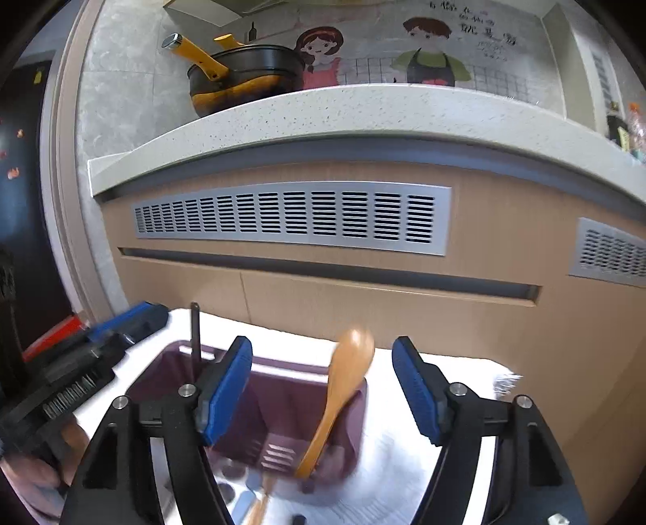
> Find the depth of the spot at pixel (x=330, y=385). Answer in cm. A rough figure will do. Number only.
16
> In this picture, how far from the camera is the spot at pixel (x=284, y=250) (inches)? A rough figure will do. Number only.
13
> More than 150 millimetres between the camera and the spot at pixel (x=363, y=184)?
yes
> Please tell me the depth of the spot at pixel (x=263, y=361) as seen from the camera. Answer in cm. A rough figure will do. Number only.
19
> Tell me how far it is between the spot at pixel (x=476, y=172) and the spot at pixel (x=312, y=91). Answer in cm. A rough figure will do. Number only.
20
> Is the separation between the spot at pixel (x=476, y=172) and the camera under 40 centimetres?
yes
